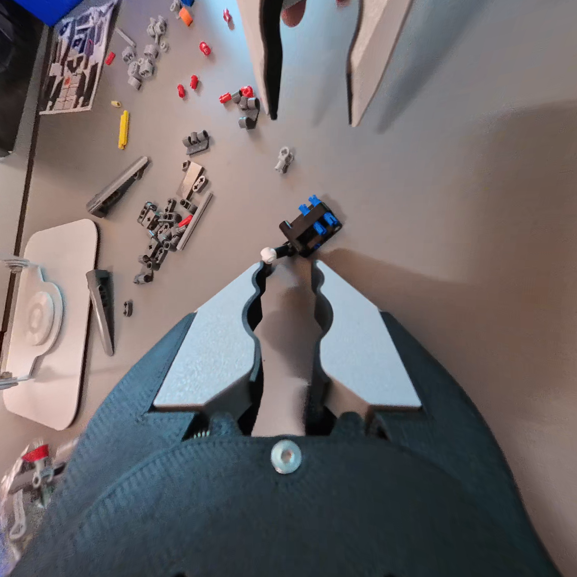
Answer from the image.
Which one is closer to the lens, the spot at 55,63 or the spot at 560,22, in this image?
It's the spot at 560,22.

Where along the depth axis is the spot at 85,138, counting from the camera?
Around 30.6 centimetres.

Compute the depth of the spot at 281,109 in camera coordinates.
It's about 18.4 centimetres away.

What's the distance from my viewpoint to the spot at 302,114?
The depth is 17.6 centimetres.

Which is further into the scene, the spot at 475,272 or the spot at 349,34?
The spot at 349,34 lies farther out.

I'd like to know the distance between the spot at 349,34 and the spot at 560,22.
Somewhere around 11.3 centimetres.

